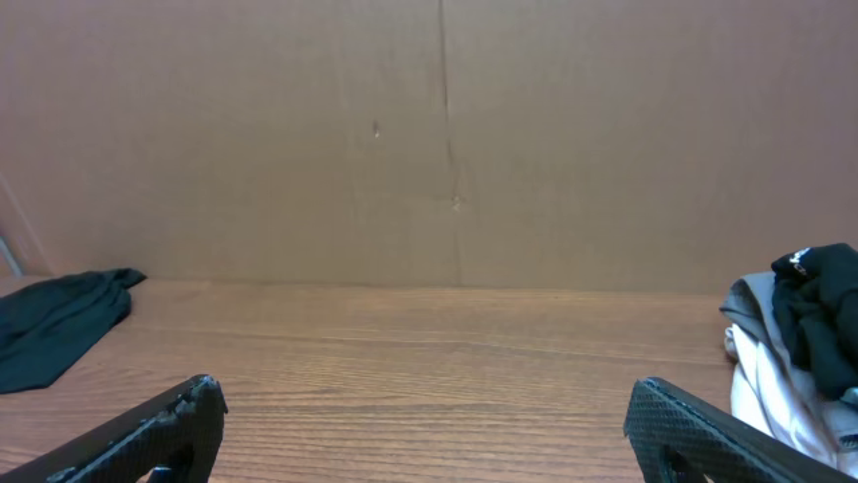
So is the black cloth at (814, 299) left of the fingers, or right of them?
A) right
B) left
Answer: A
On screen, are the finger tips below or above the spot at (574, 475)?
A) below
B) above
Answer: B
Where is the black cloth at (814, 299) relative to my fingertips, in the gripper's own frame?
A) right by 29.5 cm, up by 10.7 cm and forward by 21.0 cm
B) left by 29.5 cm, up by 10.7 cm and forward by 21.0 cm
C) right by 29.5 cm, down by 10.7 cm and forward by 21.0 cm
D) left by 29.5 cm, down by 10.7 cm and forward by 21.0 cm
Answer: C
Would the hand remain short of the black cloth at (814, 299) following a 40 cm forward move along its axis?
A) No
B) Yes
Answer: A
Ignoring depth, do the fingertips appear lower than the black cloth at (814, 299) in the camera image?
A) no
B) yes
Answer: B
